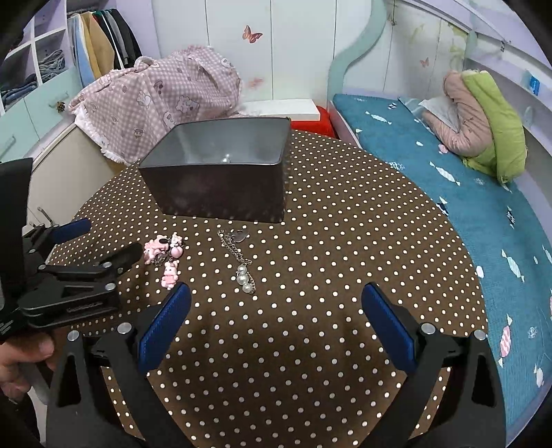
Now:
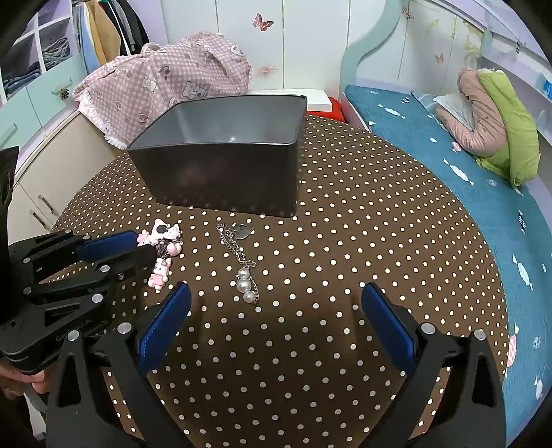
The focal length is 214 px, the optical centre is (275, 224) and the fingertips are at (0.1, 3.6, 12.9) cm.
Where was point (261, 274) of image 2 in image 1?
[256, 270]
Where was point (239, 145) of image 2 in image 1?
[233, 166]
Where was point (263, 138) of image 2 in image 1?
[253, 157]
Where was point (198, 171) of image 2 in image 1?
[199, 186]
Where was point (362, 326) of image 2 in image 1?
[350, 324]
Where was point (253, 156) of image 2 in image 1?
[245, 174]
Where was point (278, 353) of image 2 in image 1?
[278, 347]
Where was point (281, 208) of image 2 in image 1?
[272, 215]
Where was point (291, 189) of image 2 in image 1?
[279, 200]
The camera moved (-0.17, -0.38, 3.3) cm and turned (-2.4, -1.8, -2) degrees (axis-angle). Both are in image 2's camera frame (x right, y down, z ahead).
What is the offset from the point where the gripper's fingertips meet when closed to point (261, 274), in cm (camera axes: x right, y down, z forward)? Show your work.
In image 1: (256, 270)
Lens distortion: small
Corrected for the turn = (256, 270) rotated by (2.4, 1.8, 2) degrees = (261, 260)
Disparity in y = 260 - 274 = -14 px
Pixels from centre = 260 - 224 = 36 px
Depth = (focal length * move down - pixels from centre * move ahead) / disparity = (214 * (-0.38) - 36 * 3.3) / (-14) = (-81.32 - 118.8) / (-14) = -200.12 / (-14) = 14.3 cm
Right of the camera = (x - centre x) * depth / focal length = (261 - 275) * 14.3 / 214 = -0.9 cm
Down from the camera = (y - centre y) * depth / focal length = (274 - 224) * 14.3 / 214 = 3.3 cm
From the fingertips = (right, down, depth) - fingertips = (-0.9, 3.3, 14.3) - (0.1, 3.6, 12.9) = (-1.0, -0.3, 1.4) cm
Between the fingers? maybe
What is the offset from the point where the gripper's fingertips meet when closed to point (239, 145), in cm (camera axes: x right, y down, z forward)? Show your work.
In image 1: (233, 166)
Lens distortion: too large to triangulate
Depth by eye: about 12.3 cm
Right of the camera: about -2.2 cm
Down from the camera: about -4.8 cm
From the fingertips = (right, down, depth) - fingertips = (-2.2, -4.8, 12.3) - (0.1, 3.6, 12.9) = (-2.3, -8.4, -0.6) cm
Between the fingers? no
